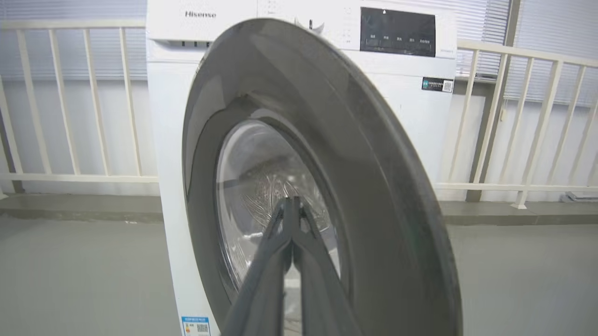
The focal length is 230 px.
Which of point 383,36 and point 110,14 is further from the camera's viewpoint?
point 110,14

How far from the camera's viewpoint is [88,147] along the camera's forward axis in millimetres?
1202

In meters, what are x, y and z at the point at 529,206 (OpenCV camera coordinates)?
(1.460, 0.266, 1.403)

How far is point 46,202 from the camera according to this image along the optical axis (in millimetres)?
1215

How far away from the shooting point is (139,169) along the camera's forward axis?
49.37 inches

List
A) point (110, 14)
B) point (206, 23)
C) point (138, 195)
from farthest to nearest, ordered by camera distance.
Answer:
point (138, 195), point (110, 14), point (206, 23)

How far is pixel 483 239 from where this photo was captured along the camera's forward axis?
1199 mm

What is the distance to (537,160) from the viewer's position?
1.330 metres

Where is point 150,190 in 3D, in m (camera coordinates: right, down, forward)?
(-0.889, 0.161, 1.371)

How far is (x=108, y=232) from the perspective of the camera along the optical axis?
3.688ft

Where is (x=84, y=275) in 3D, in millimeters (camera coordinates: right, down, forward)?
(-798, 415, 822)

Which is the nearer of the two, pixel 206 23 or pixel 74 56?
pixel 206 23

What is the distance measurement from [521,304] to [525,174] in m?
0.949

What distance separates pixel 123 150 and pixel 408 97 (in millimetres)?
1409

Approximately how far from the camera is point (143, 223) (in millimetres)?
1235

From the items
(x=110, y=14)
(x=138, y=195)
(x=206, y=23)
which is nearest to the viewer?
(x=206, y=23)

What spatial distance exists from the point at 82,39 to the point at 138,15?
0.284m

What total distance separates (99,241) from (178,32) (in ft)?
3.671

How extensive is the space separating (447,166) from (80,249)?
1.940 metres

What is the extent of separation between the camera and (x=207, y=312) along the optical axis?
0.525 metres

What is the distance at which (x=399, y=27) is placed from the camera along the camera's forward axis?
445 mm

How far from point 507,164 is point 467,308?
3.409ft

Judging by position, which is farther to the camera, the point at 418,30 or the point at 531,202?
the point at 531,202
